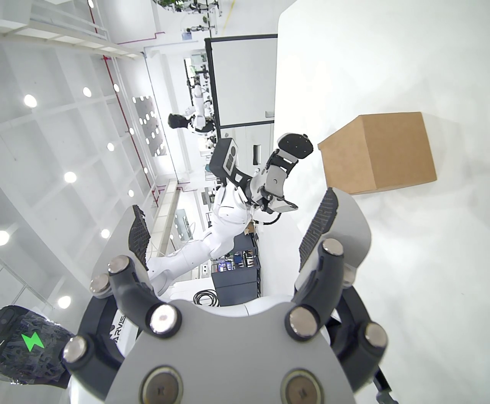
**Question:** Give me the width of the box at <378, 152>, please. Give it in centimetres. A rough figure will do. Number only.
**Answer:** 8

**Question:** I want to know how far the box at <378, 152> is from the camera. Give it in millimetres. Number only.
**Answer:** 192

